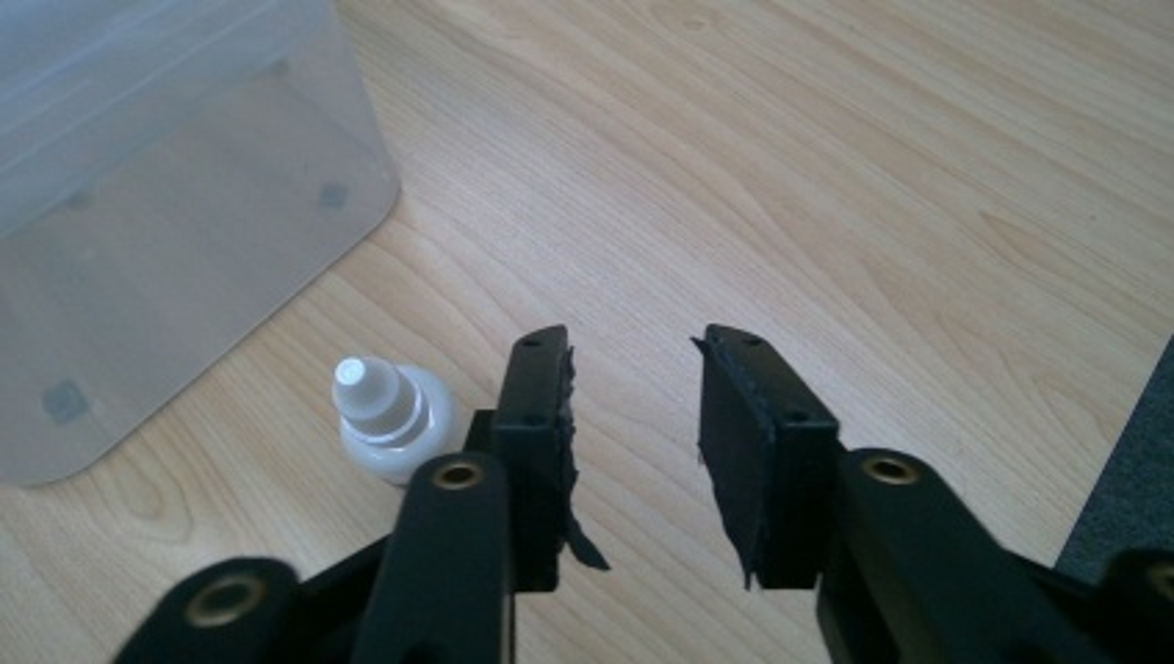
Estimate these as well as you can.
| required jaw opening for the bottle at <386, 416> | 3.0 centimeters. |
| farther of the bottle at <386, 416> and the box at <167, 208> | The box. |
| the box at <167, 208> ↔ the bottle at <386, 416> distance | 8.8 centimeters. |
